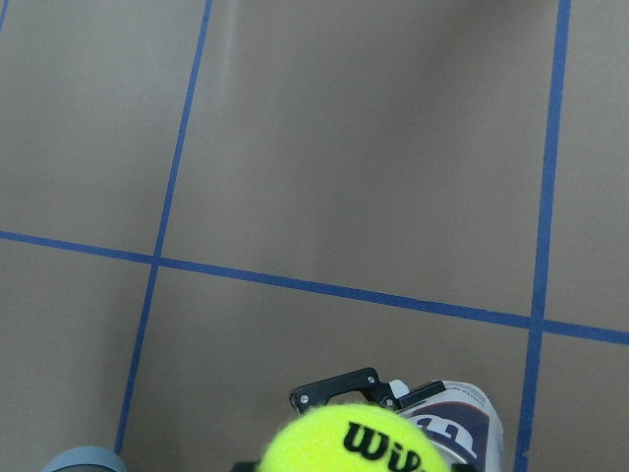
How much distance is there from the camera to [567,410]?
358mm

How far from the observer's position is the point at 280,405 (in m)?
0.444

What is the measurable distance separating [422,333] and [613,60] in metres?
0.288

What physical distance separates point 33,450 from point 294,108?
0.512 meters

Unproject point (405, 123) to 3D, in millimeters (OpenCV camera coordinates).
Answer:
(89, -109, 444)

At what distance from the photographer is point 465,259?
40.4cm

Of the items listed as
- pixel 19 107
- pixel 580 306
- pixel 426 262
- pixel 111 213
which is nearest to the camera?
pixel 580 306

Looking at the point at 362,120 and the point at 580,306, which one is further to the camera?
the point at 362,120

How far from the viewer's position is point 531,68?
0.409 m

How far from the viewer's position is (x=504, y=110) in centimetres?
41.2

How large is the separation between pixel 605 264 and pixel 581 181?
7.1 cm

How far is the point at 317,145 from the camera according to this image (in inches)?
18.68

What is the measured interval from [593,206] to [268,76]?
34.9cm

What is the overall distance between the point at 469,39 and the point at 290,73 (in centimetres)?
18.7

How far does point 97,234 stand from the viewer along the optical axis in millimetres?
564

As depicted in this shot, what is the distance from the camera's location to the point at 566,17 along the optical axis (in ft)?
1.330

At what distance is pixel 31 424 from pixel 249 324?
0.323m

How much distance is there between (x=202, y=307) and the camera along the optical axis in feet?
1.619

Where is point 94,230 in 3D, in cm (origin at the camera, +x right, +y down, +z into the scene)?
(-27.5, -0.5, 56.7)

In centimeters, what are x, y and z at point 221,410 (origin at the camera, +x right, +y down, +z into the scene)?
(-9.6, 18.1, 46.5)

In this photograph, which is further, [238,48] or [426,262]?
[238,48]

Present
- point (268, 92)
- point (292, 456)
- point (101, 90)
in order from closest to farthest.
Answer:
point (292, 456)
point (268, 92)
point (101, 90)

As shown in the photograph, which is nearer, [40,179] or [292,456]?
[292,456]
